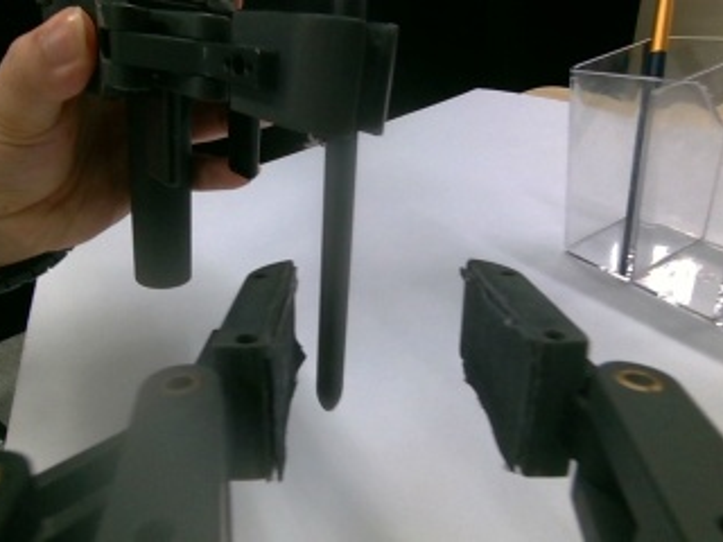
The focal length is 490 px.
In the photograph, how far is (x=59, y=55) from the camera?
0.133m

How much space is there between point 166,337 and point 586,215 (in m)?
0.236

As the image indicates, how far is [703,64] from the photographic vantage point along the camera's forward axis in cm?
23.0

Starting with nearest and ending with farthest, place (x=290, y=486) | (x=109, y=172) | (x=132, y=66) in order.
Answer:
(x=132, y=66) → (x=290, y=486) → (x=109, y=172)

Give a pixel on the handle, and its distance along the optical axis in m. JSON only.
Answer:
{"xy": [335, 260], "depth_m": 0.116}

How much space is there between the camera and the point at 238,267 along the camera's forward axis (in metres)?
0.329

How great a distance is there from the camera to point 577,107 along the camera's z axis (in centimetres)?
23.1

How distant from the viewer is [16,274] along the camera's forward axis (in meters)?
0.221

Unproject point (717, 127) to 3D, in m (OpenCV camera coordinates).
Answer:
(0.128, -0.052, 0.182)

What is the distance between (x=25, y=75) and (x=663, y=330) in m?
0.257

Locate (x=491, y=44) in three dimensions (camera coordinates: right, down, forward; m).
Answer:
(0.265, -0.466, 1.017)

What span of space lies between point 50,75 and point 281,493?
6.27 inches

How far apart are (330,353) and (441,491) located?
81 millimetres

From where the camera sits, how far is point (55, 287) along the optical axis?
353 mm

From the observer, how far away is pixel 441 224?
13.00 inches

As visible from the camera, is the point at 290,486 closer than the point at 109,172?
Yes

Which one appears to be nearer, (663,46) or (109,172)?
(109,172)

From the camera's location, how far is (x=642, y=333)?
0.723 feet
